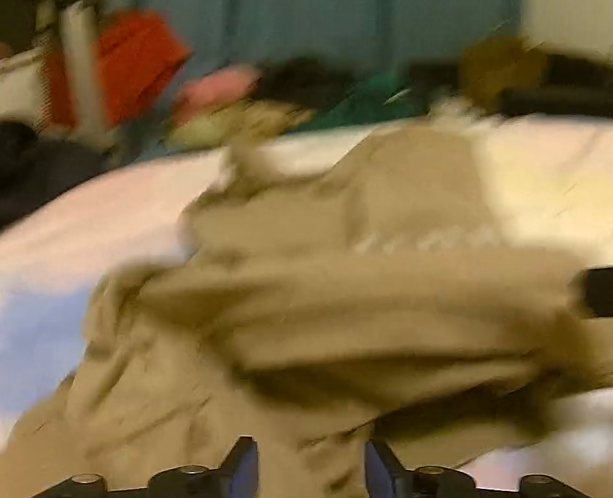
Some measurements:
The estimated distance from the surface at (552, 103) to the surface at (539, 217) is 0.88 meters.
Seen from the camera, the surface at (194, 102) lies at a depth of 1.27 meters.
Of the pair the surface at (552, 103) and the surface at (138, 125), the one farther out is the surface at (138, 125).
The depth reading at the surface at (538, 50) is 1.46 meters.
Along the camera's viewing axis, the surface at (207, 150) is 1.21 meters out.
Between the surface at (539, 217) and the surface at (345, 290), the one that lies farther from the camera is the surface at (539, 217).
